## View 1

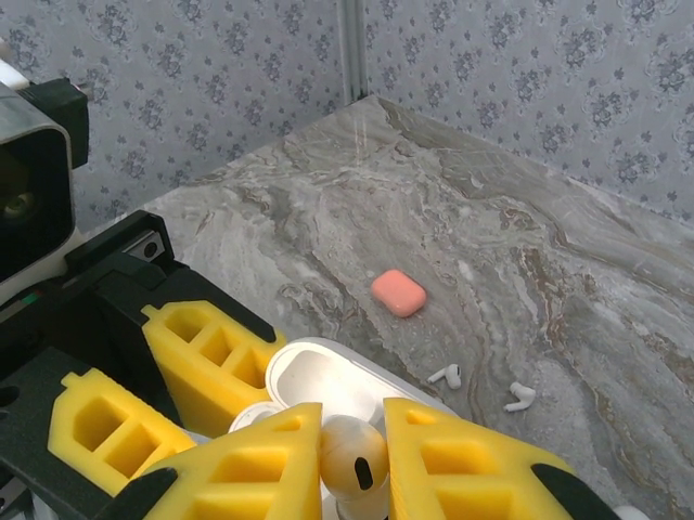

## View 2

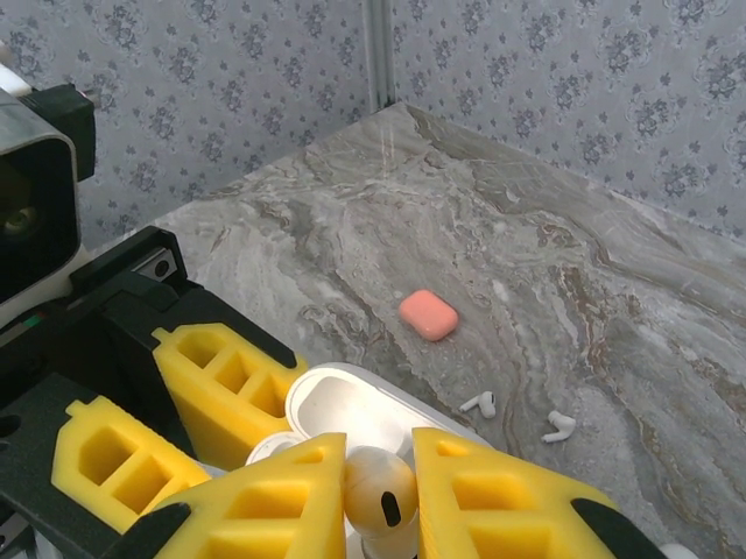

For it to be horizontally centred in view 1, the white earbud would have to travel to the left.
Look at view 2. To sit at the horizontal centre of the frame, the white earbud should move left.
